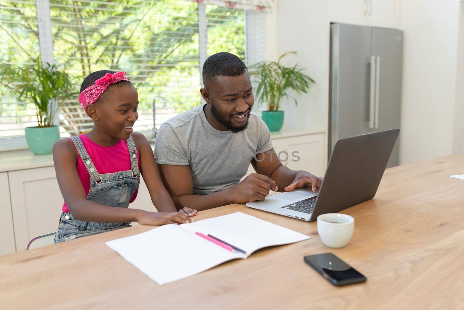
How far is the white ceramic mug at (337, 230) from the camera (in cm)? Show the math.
Edges: (317, 228), (354, 228)
Actual size across the view ~ 8.3 cm
Size in the image = 354 - 317 = 37 px
Focal length ~ 410 px
Depth = focal length * actual size / size in the image = 410 * 8.3 / 37 = 92.0 cm
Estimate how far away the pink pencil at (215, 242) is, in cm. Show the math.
Edges: (196, 232), (235, 251)
Actual size across the view ~ 10.0 cm
Size in the image = sqrt((235 - 196)**2 + (251 - 232)**2) = 43 px
Depth = focal length * actual size / size in the image = 410 * 10.0 / 43 = 95.3 cm
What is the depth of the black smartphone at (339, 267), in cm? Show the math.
Edges: (303, 257), (366, 280)
Actual size across the view ~ 13.0 cm
Size in the image = sqrt((366 - 303)**2 + (280 - 257)**2) = 67 px
Depth = focal length * actual size / size in the image = 410 * 13.0 / 67 = 79.6 cm
